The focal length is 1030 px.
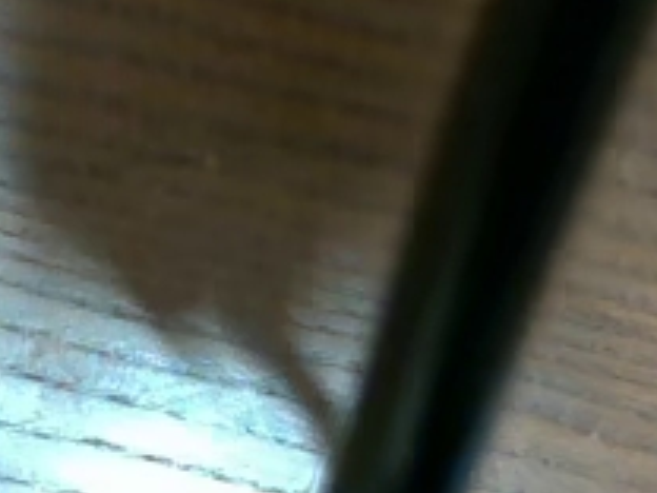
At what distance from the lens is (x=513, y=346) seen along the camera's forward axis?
123 mm

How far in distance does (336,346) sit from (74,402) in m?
0.032

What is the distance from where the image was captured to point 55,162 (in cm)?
11.1

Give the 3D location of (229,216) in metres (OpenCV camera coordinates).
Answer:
(-0.011, -0.003, 0.115)

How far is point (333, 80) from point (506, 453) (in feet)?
0.165

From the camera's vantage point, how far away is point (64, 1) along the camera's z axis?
0.106 meters

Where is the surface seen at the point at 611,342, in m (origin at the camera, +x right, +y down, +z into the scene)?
(0.033, 0.012, 0.124)

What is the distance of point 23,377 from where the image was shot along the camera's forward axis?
0.386 feet

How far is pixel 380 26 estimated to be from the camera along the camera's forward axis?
4.36 inches

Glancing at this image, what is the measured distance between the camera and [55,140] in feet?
0.361

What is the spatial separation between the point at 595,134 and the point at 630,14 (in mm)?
13

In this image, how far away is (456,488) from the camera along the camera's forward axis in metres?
0.128

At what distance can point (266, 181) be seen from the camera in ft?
0.374

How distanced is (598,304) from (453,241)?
0.019 meters

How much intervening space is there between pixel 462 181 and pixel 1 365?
57mm

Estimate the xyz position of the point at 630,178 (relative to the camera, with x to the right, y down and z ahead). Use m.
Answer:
(0.033, -0.007, 0.118)

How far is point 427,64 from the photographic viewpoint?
4.42 inches

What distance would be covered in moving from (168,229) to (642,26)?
0.055m
